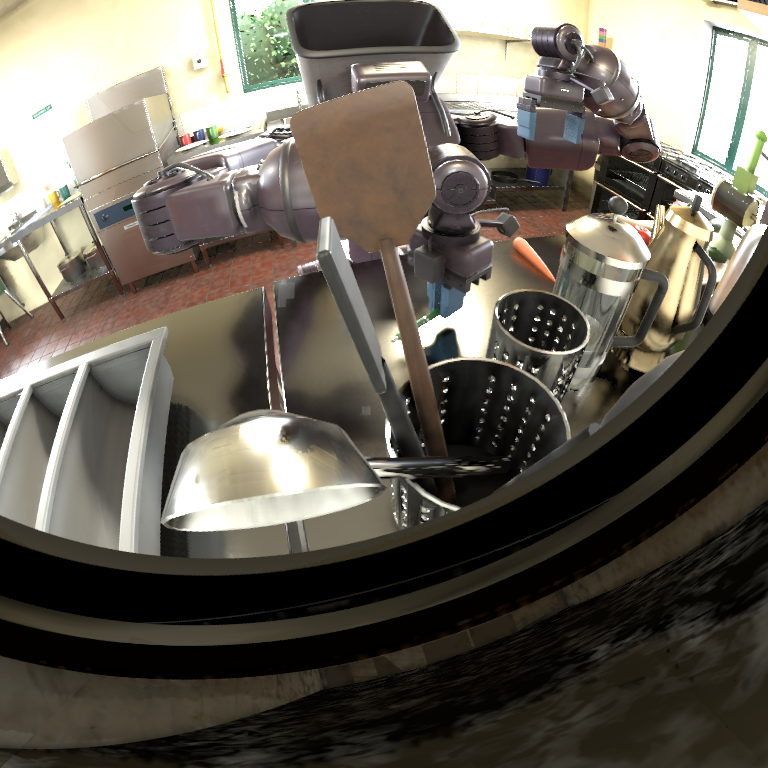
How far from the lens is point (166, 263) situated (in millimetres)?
2236

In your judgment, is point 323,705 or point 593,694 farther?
point 323,705

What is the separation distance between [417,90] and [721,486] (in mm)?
857

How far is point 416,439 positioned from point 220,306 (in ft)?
1.545

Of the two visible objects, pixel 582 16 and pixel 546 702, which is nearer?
pixel 546 702

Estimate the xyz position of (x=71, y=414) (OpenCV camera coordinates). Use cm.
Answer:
(-34.8, 3.4, 31.1)

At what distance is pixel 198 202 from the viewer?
1.101 ft

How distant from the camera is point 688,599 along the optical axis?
192 mm

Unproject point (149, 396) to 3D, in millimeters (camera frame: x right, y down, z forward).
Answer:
(-232, 12, 318)

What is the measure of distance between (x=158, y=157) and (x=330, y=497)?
8.252 ft

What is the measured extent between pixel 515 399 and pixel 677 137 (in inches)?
127.91

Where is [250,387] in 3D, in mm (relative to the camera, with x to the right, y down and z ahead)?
(-168, 4, 448)

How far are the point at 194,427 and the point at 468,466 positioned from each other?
328 millimetres

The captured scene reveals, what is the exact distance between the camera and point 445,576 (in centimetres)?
2.7

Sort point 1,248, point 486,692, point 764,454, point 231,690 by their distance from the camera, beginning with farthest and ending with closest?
point 1,248 > point 231,690 > point 764,454 > point 486,692

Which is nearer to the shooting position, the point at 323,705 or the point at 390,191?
the point at 390,191

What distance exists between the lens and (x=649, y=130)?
0.489m

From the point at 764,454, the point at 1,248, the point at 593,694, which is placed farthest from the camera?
the point at 1,248

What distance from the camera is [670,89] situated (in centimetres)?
159.3

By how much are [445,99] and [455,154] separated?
118.41 inches

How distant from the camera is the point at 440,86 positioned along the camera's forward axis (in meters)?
2.326

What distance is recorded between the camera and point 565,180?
261.3 centimetres

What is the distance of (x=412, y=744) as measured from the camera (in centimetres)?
15.3
